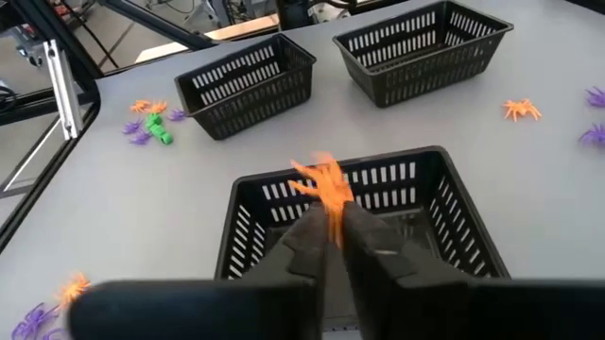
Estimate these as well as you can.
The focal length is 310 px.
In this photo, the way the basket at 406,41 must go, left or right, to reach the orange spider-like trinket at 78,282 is left.
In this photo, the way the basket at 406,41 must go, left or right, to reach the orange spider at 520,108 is right.
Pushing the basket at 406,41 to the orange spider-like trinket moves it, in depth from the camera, closer
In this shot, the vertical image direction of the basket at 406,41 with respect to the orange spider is up.
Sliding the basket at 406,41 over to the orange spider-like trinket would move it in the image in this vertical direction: down.
